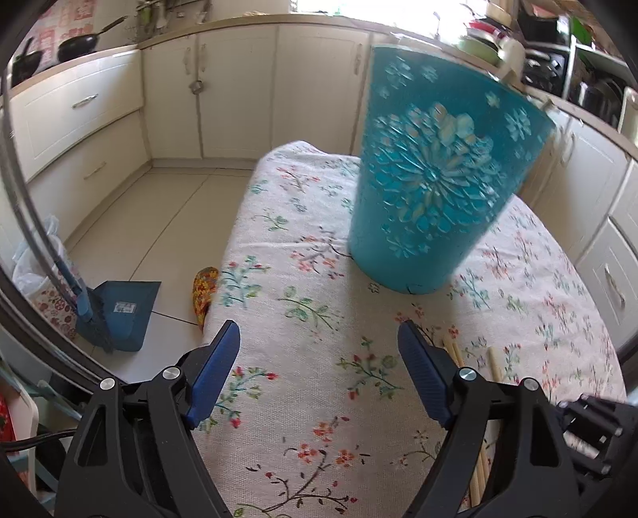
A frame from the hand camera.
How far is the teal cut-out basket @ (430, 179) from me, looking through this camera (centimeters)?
Around 11.2cm.
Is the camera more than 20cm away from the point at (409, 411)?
No.
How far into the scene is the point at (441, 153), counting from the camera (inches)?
It's about 3.9in away.
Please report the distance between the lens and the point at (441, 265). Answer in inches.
I'd estimate 6.1in.
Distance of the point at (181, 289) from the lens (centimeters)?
The point at (181, 289) sits about 65.0cm away.
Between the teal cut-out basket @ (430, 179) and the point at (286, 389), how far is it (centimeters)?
Around 13.6cm.
